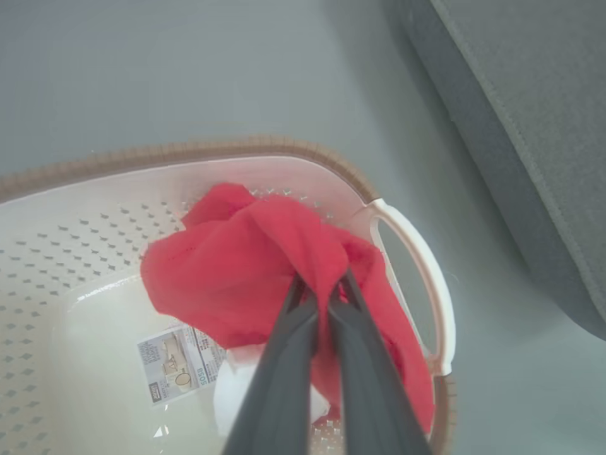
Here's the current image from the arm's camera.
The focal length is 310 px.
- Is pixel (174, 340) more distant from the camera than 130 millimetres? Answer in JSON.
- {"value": true}
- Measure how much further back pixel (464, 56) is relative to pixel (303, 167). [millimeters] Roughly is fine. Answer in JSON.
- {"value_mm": 100}
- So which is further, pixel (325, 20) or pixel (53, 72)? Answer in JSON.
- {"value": "pixel (325, 20)"}
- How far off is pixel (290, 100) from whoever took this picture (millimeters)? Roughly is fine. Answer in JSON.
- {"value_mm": 398}
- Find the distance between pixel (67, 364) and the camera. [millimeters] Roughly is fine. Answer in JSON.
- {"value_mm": 267}
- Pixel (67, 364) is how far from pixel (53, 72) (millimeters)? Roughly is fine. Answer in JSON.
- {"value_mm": 302}
